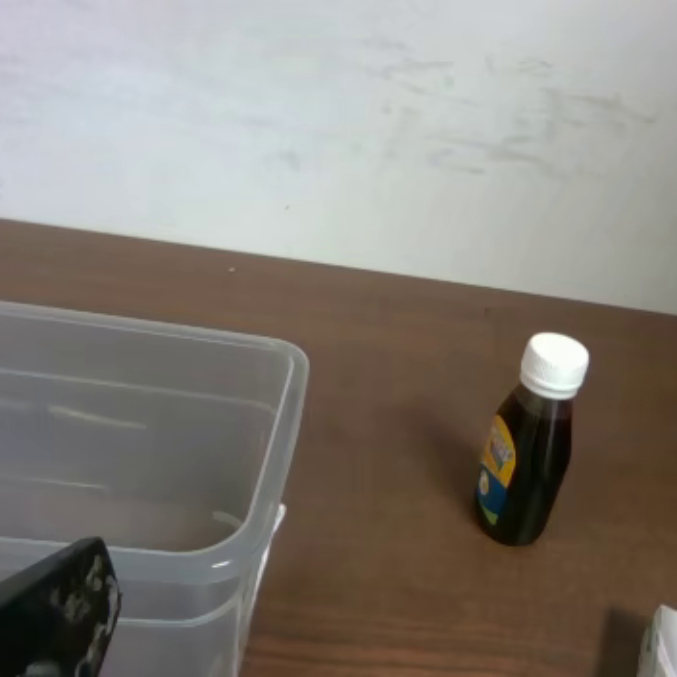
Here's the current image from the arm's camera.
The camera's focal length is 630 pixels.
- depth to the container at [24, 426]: 0.296 m
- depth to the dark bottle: 0.308 m
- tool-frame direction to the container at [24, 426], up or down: Down
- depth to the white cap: 0.294 m
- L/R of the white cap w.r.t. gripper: Right
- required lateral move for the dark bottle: Right
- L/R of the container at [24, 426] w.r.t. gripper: Left
